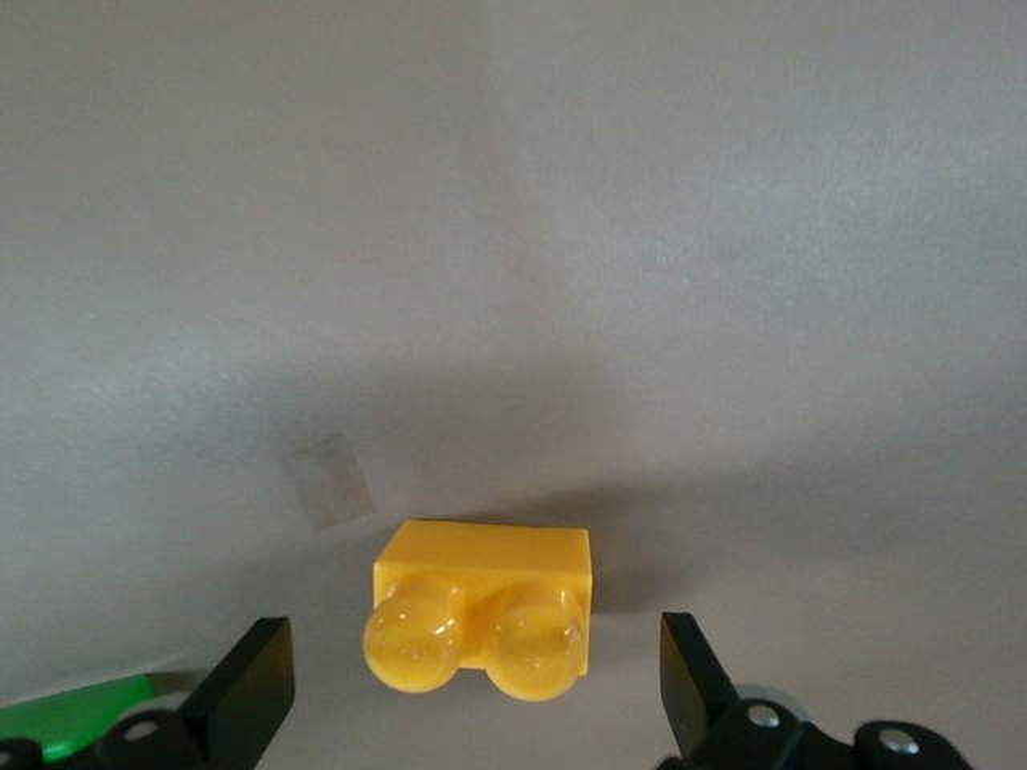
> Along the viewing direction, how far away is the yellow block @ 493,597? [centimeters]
17.4 cm.
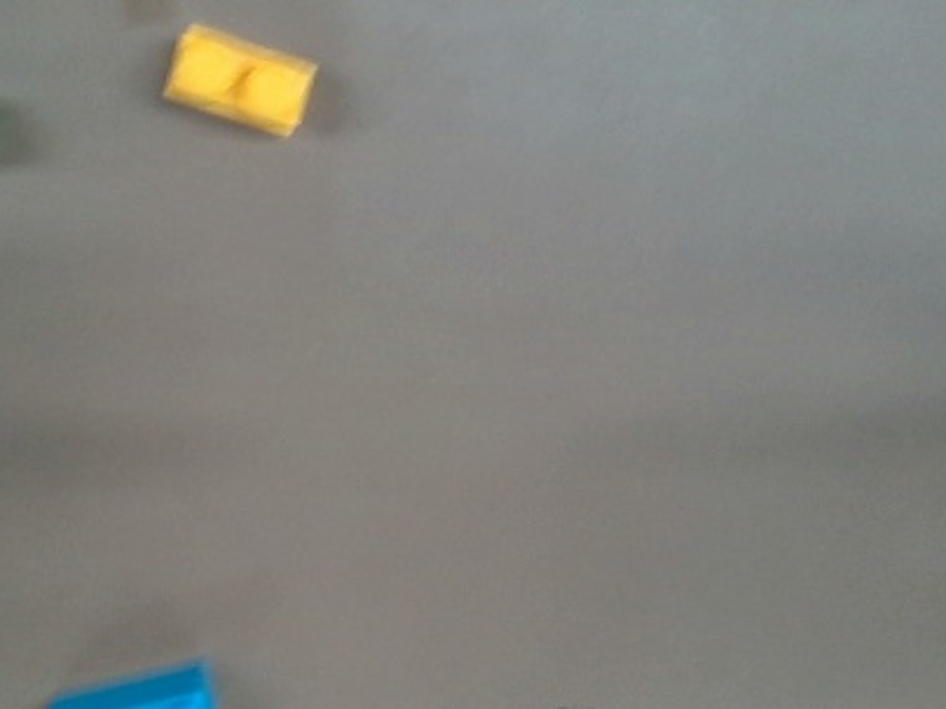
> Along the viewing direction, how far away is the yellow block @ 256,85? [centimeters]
42.2 cm.
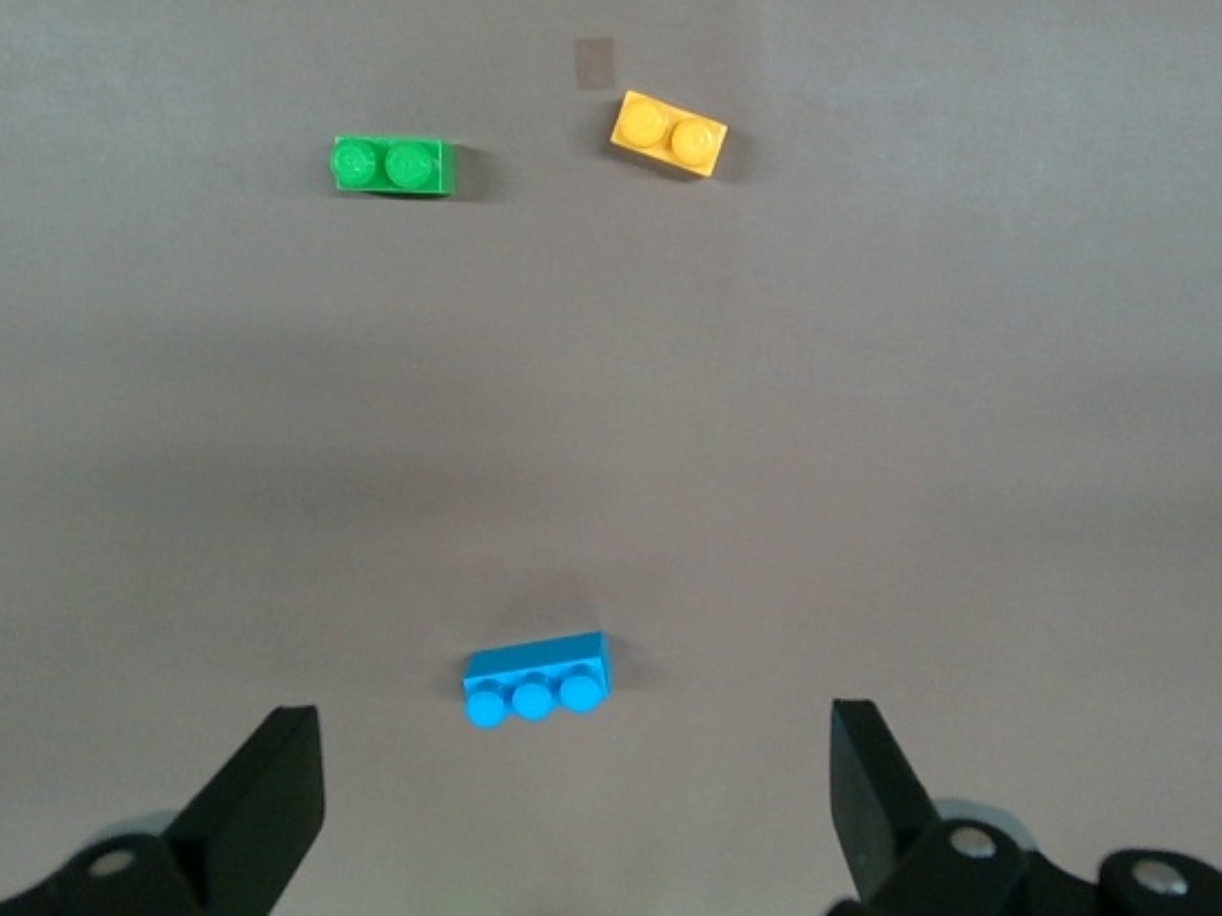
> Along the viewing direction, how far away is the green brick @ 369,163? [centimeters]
48.8 cm.
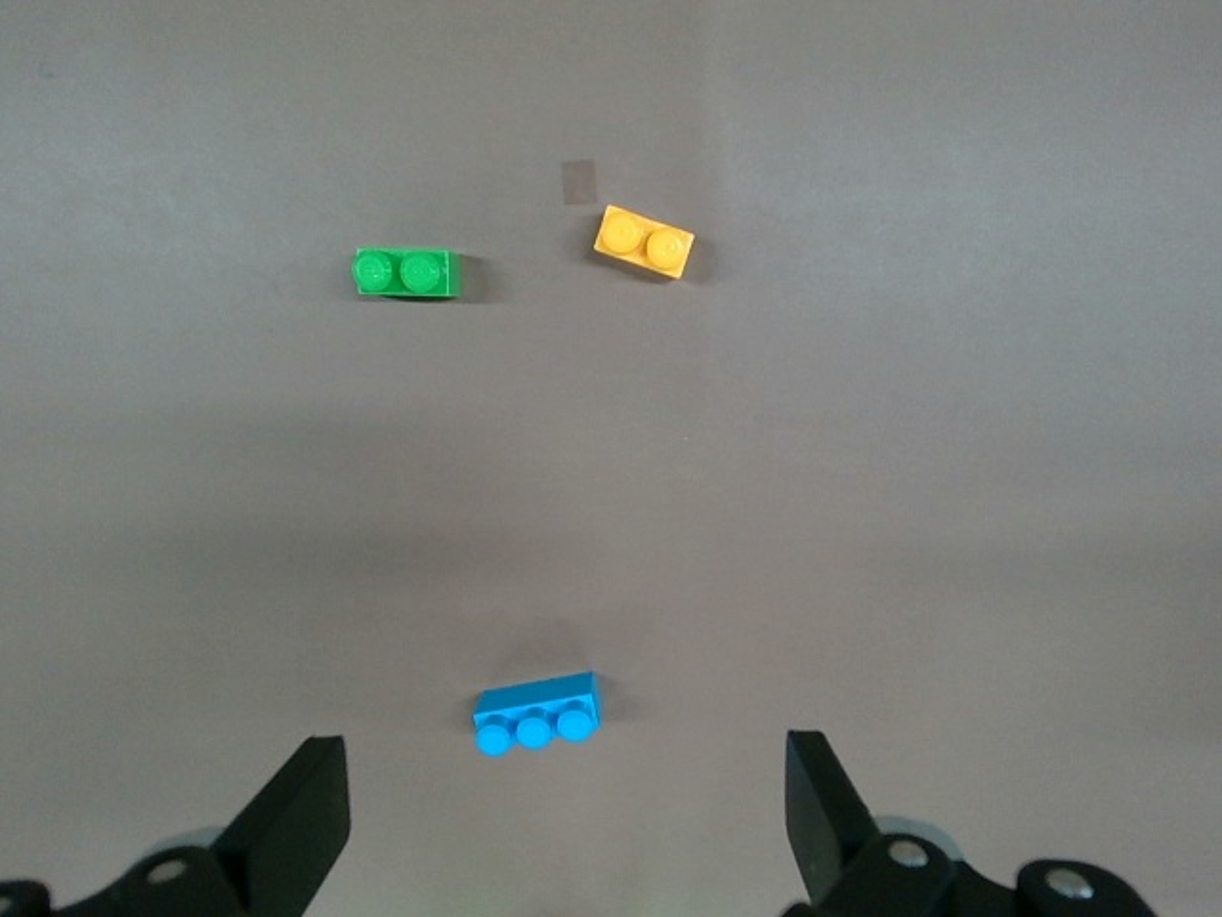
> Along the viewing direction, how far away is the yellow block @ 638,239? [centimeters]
49.1 cm.
